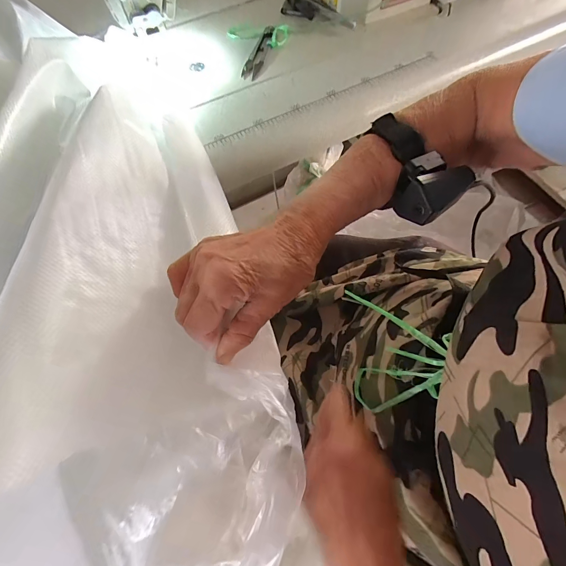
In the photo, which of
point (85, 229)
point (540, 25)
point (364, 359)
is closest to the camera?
point (85, 229)

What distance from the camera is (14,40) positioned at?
37.7 centimetres

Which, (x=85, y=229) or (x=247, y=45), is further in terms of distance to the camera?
(x=247, y=45)

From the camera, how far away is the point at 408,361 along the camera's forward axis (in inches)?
11.46

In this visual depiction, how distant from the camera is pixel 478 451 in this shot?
7.47 inches

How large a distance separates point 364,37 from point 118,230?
0.397m

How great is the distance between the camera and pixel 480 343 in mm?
211

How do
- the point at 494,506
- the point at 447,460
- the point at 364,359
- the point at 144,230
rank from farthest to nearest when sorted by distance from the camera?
the point at 364,359 > the point at 144,230 > the point at 447,460 > the point at 494,506

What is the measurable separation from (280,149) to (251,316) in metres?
0.237

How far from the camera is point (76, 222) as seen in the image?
0.233 metres

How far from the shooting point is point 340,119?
0.389 m

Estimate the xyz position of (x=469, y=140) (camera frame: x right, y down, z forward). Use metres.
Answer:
(0.158, -0.121, 0.274)

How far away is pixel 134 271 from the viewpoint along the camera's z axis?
0.830ft

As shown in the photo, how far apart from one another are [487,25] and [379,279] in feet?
1.164

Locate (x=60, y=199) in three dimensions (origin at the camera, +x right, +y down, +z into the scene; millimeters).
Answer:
(-160, -60, 232)

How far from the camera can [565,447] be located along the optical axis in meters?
0.151

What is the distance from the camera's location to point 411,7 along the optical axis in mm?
432

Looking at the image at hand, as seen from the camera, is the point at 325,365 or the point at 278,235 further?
the point at 325,365

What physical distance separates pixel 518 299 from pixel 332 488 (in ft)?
0.606

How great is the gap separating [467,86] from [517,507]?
0.297m

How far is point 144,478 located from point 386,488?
179 millimetres

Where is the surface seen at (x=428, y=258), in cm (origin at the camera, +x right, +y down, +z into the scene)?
(20.4, -3.4, 45.1)

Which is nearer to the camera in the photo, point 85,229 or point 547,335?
point 547,335
